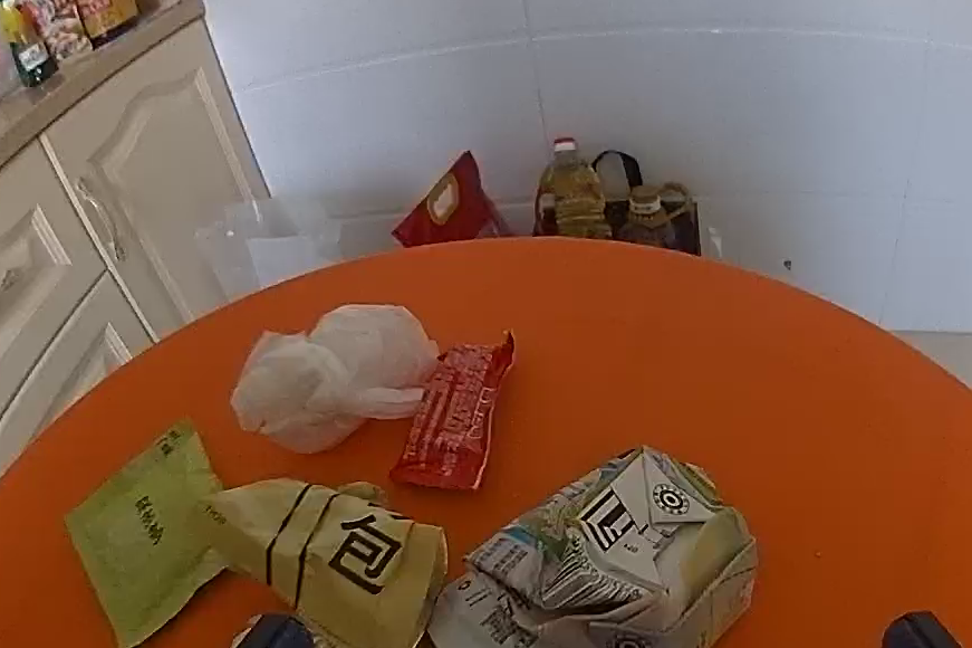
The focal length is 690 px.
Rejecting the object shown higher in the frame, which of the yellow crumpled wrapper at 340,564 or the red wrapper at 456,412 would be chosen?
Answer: the yellow crumpled wrapper
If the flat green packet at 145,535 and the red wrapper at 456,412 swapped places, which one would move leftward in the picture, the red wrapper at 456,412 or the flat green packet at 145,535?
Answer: the red wrapper
